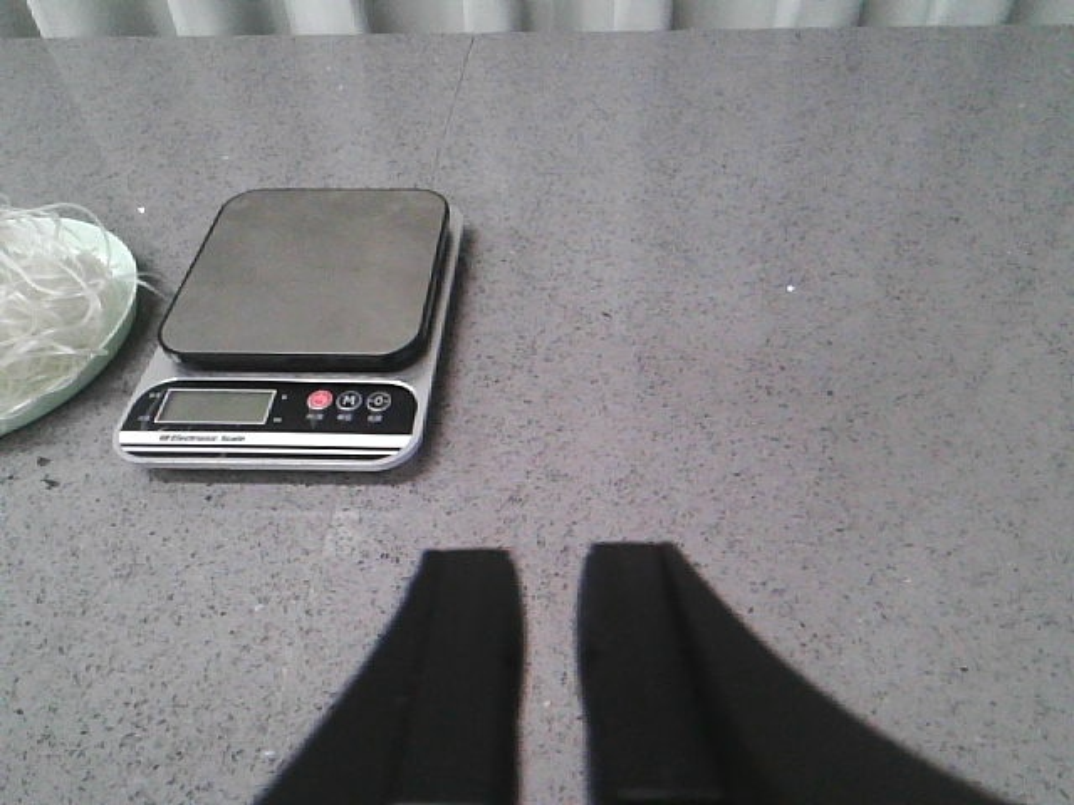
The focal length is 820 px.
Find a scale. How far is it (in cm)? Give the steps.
Position in the image: (296, 356)
Endpoints: (159, 327), (441, 331)
Size in pixels = √((441 − 159)² + (331 − 327)²) = 282 px
Real size ≈ 14.3 cm
Distance = focal length × real size ÷ size in pixels = 820 × 14.3 ÷ 282 = 41.6 cm
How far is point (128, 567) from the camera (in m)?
0.371
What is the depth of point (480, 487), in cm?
39.1
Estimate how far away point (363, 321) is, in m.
0.422
